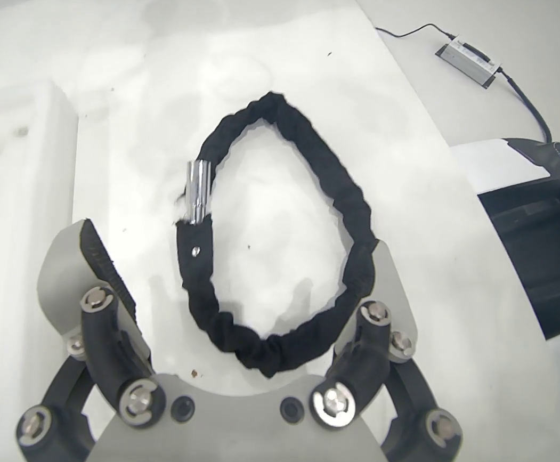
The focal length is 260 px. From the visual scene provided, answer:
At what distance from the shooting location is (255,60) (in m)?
0.299

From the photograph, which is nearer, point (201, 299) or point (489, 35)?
point (201, 299)

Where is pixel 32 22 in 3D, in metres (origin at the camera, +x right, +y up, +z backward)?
(-0.343, 0.296, -0.280)

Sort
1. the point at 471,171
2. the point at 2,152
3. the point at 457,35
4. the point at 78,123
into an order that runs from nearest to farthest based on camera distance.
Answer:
1. the point at 2,152
2. the point at 78,123
3. the point at 471,171
4. the point at 457,35

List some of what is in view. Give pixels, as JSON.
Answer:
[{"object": "chain lock", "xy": [357, 204]}]

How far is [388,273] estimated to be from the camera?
0.344 feet

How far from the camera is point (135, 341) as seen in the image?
0.078 metres

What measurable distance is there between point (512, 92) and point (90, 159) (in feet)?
5.861

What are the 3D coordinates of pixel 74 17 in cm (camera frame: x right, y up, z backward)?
(-28.0, 29.8, -29.2)

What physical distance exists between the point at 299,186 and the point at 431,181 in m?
0.133

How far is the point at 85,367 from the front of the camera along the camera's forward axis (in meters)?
0.071

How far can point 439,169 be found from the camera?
0.909 feet

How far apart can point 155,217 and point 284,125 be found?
0.152 m

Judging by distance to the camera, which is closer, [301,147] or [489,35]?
[301,147]

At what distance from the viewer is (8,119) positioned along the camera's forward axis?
0.629 feet

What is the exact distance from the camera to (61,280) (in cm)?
7.2

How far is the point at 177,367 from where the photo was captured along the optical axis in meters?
0.180

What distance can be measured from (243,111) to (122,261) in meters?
0.179
